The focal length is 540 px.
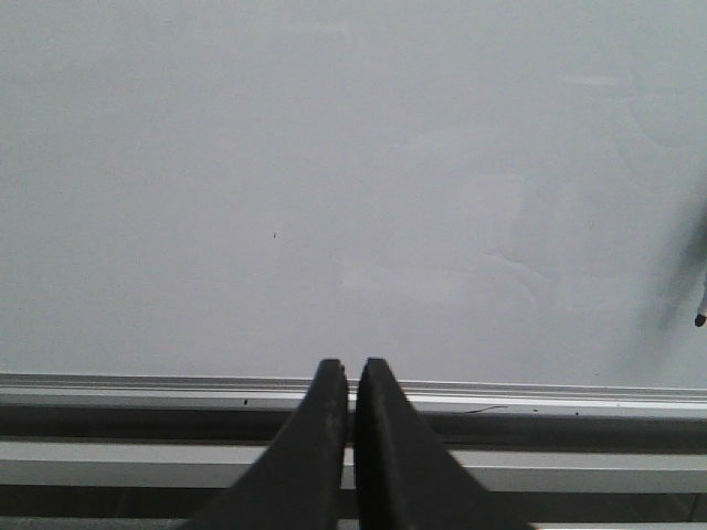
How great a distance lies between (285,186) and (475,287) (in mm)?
112

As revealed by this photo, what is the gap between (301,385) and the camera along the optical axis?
0.987ft

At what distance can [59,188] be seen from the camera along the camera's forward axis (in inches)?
10.15

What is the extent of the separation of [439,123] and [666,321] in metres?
0.17

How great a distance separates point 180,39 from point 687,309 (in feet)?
0.95

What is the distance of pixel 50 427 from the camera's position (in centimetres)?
31.0

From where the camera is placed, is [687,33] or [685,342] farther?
[685,342]

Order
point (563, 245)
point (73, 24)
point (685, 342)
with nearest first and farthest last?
point (73, 24), point (563, 245), point (685, 342)

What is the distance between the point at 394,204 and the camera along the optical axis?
268 mm

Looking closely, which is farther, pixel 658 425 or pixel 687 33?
pixel 658 425

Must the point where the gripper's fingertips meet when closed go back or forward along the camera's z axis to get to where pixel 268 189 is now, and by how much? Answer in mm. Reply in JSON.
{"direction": "forward", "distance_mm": 146}

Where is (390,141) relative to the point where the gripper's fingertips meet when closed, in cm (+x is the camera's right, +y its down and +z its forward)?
(1.8, -8.1, 14.0)

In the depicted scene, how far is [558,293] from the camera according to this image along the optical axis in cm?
28.9

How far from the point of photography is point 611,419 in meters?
0.32

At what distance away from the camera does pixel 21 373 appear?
29.2cm

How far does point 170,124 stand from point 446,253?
14.7 cm

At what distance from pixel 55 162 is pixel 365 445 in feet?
0.74

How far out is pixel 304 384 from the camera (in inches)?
11.84

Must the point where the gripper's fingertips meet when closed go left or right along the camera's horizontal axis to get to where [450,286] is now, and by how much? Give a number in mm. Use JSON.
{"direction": "right", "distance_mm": 51}

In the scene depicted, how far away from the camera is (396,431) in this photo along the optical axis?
0.271ft

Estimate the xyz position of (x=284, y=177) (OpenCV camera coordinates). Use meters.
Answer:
(-0.033, -0.032, 0.261)

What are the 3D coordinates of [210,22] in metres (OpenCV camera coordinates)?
(-0.062, -0.095, 0.235)

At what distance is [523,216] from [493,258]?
2.6 centimetres

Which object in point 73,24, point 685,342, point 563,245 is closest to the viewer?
point 73,24

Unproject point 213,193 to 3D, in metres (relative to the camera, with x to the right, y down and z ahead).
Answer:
(-0.067, -0.024, 0.262)

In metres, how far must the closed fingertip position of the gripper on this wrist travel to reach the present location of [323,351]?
0.18

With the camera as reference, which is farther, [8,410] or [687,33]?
[8,410]
